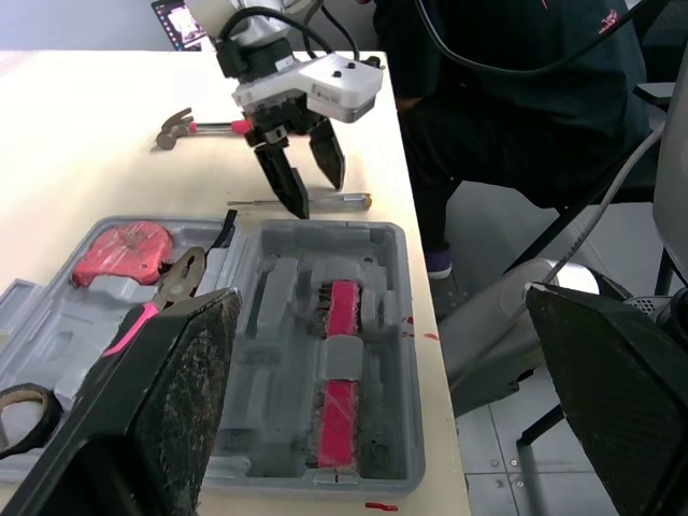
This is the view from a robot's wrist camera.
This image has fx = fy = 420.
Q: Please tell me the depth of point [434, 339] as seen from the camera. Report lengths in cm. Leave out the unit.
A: 26.4
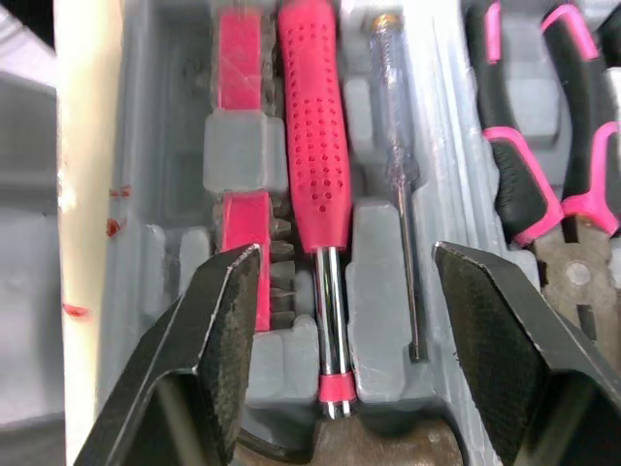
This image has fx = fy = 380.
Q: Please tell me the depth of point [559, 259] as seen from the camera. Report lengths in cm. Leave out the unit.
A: 12.6
